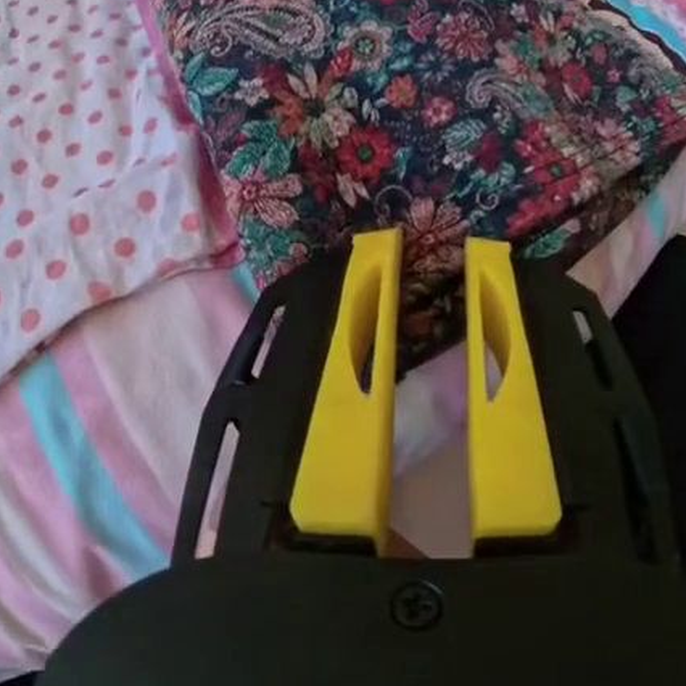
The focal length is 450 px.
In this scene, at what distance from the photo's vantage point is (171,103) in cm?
21.0

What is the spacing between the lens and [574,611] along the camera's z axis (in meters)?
0.05

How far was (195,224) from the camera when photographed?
0.19 m

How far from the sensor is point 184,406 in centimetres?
17.4

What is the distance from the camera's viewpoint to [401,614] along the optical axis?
5.5cm

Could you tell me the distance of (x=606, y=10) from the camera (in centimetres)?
33.9

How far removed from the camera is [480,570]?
0.183 ft

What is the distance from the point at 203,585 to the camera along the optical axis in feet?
0.19
